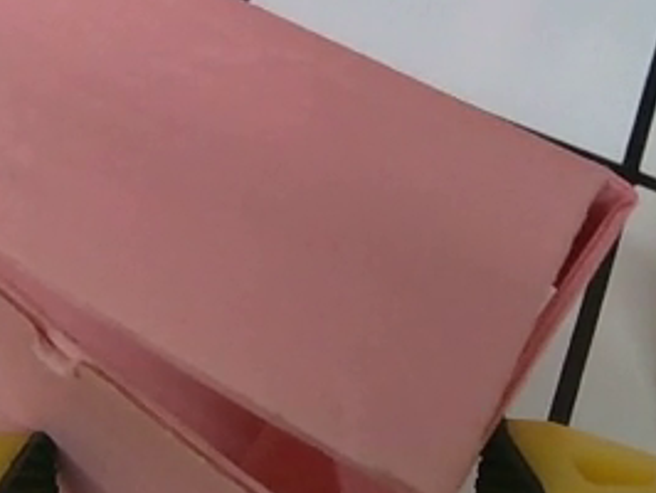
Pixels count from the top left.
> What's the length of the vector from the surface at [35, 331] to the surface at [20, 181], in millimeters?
15 mm
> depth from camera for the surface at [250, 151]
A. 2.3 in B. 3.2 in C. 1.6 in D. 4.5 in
B
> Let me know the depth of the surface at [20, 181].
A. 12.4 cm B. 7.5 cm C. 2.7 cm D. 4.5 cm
B
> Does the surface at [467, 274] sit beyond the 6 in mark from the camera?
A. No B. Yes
A
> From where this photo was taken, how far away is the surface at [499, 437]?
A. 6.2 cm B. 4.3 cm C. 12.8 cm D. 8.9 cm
D
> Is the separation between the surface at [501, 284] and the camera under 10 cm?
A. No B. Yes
B
